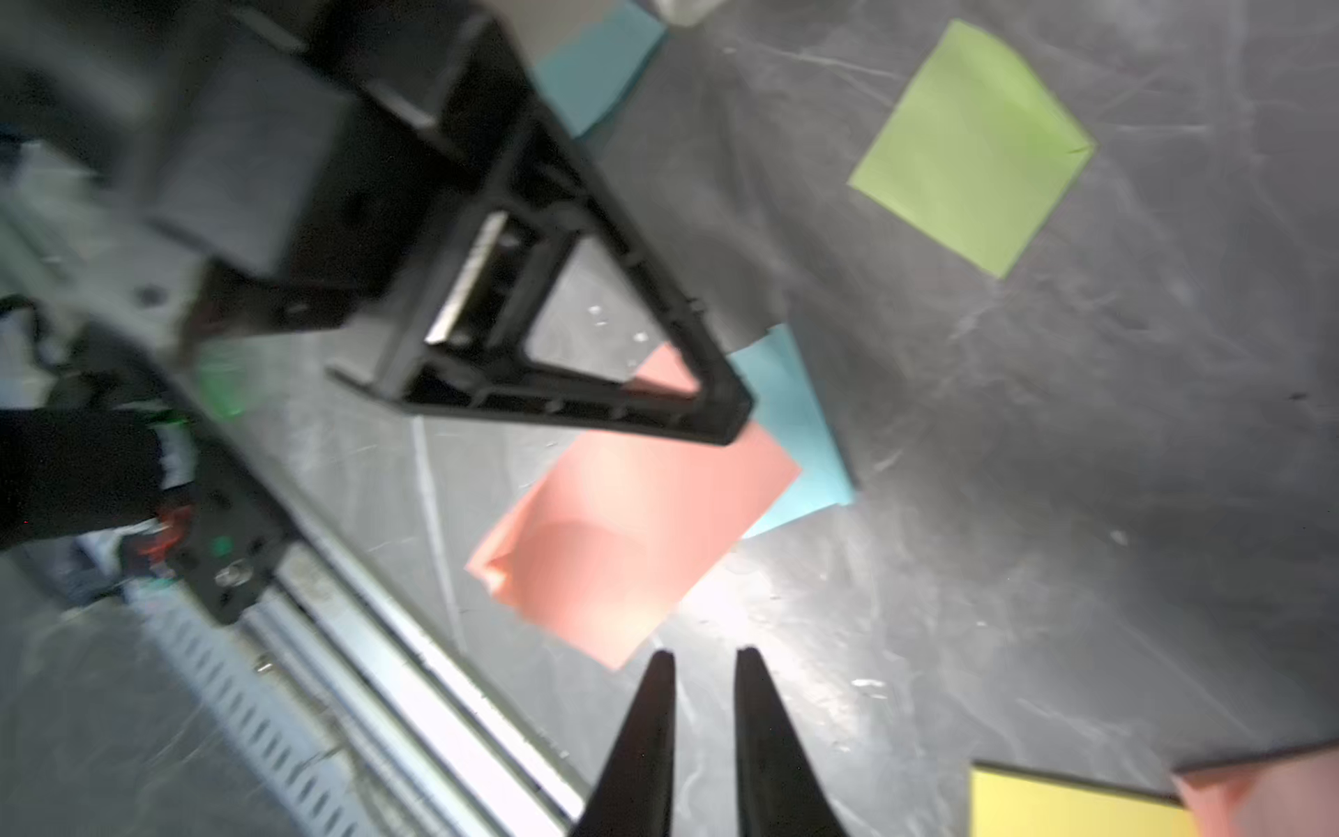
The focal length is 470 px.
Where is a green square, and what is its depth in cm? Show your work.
Position in the image: (978, 155)
Opposite edges: (902, 97), (1058, 201)
Size in pixels = √((1058 - 902)² + (201 - 97)²) = 187 px
Real size ≈ 7.5 cm
Depth = focal length × real size / size in pixels = 470 × 7.5 / 187 = 18.9 cm
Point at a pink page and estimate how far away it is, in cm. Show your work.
Position in the image: (639, 510)
Opposite edges: (565, 453), (699, 579)
Size in pixels = √((699 - 565)² + (579 - 453)²) = 184 px
Real size ≈ 5.0 cm
Depth = focal length × real size / size in pixels = 470 × 5.0 / 184 = 12.8 cm
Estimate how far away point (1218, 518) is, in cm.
17.6
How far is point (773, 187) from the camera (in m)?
0.214
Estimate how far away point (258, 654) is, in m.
0.269
